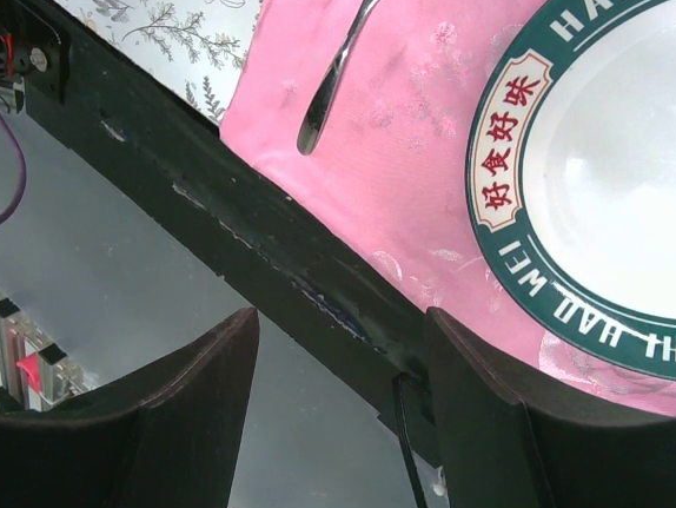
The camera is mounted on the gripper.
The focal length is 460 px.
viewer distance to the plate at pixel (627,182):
21.6 centimetres
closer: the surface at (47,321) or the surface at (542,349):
the surface at (542,349)
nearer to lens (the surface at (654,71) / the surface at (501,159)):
the surface at (654,71)
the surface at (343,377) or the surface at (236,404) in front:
the surface at (236,404)
